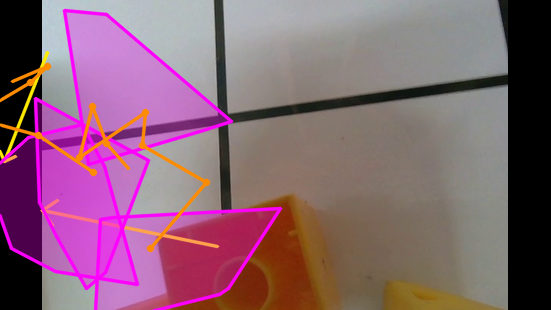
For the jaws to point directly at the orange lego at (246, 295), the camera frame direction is up.
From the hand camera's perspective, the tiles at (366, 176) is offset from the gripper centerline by 0.030 m up.
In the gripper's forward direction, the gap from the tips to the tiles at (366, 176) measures 0.024 m.
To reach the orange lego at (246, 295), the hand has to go left.
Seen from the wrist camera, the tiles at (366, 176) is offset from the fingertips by 0.024 m right.
